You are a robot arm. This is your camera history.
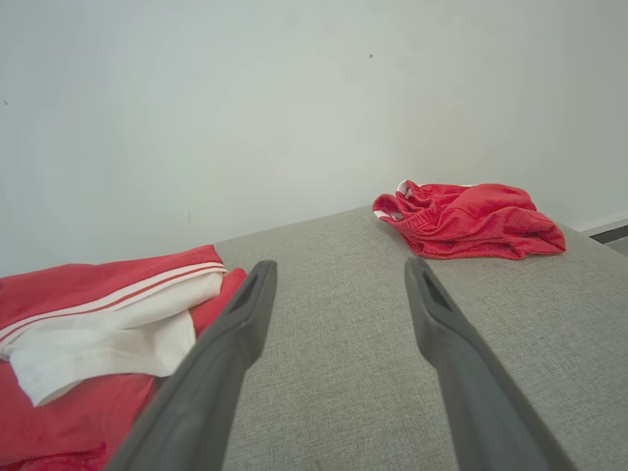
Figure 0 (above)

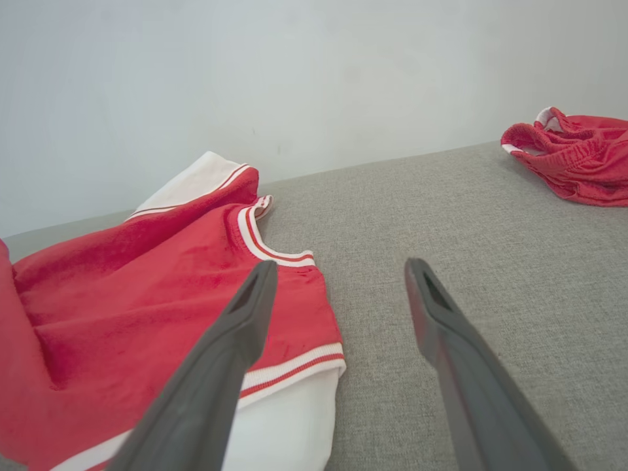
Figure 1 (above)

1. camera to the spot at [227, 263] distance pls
27.1 centimetres
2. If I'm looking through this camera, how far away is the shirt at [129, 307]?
23.1 centimetres
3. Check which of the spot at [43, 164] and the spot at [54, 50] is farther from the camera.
the spot at [43, 164]
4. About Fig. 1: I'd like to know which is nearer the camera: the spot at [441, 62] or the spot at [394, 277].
the spot at [394, 277]
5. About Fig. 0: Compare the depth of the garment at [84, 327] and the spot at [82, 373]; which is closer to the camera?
the spot at [82, 373]
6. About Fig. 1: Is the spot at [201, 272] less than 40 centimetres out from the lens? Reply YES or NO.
YES
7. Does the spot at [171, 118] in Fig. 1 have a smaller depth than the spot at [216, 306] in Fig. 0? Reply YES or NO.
NO
